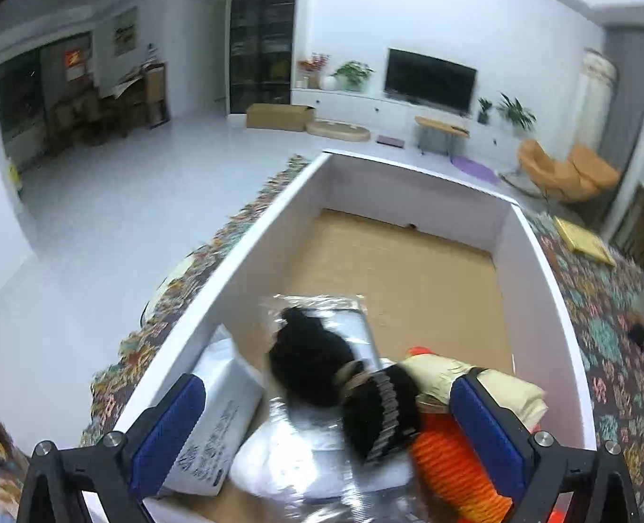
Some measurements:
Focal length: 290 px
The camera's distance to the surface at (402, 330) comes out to 0.293 m.
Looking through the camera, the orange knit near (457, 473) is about 0.125 m away.
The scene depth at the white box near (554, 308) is 0.208 m.
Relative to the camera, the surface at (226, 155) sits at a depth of 2.185 m.
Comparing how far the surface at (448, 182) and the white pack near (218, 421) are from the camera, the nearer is the white pack near (218, 421).
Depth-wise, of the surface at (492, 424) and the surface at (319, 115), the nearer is the surface at (492, 424).
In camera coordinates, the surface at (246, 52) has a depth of 2.515 m.
